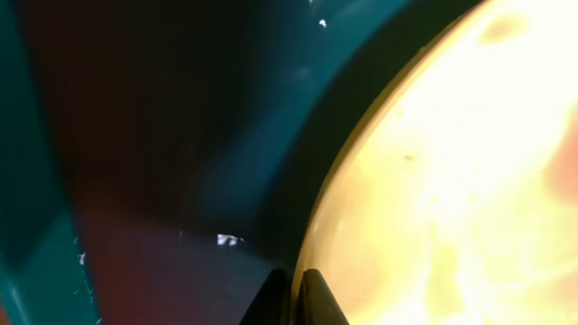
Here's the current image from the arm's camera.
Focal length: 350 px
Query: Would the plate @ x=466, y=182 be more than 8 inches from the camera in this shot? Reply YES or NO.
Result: NO
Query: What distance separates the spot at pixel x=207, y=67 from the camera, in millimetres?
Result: Roughly 80 millimetres
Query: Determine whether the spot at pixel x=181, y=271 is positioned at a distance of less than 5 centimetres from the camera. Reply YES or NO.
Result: NO
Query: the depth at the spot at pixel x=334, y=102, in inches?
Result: Roughly 3.2 inches
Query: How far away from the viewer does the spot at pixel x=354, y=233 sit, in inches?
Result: Roughly 3.8 inches
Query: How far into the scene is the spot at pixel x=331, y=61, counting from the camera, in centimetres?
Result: Roughly 7.8 centimetres
